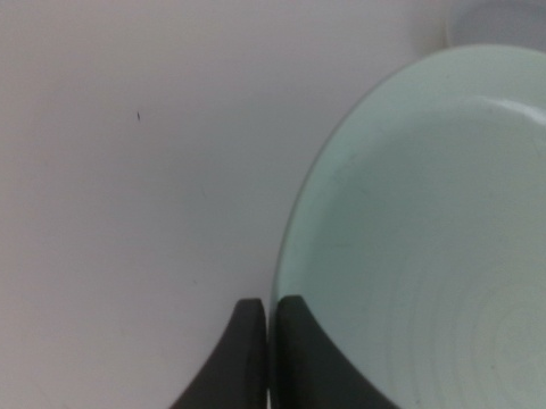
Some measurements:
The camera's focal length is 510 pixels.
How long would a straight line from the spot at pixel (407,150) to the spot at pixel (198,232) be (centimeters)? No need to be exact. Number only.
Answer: 20
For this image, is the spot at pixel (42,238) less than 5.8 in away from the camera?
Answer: No.
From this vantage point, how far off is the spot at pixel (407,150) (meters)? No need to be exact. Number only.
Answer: 0.18
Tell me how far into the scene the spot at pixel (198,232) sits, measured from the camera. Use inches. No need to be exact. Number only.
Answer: 14
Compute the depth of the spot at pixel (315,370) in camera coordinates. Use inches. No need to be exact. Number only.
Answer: 3
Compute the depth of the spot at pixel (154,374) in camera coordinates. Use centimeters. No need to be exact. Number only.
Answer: 30
